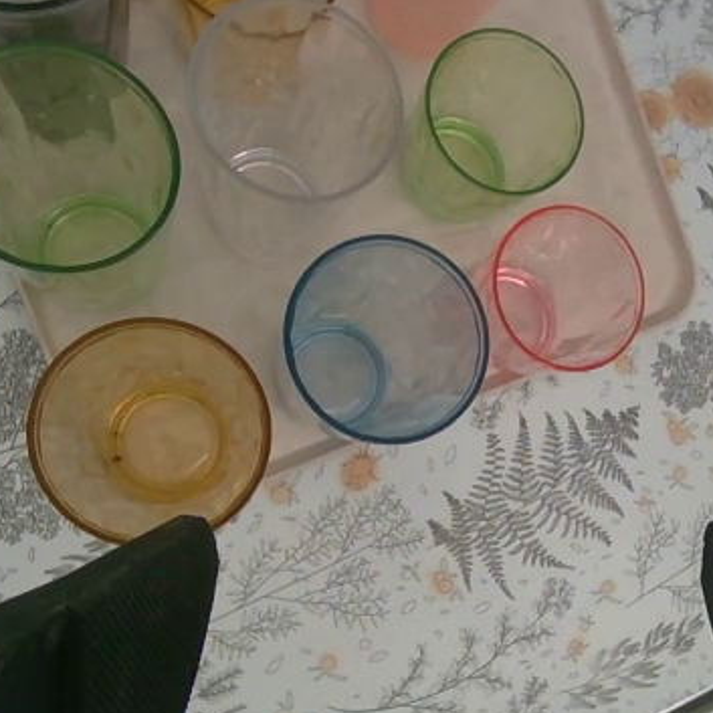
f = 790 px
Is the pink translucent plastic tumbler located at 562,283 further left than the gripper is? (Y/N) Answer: N
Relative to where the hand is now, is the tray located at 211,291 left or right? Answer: Left
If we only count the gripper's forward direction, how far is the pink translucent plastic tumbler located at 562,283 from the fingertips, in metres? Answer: 0.281 metres
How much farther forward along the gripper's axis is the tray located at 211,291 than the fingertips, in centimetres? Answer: 25.1 centimetres
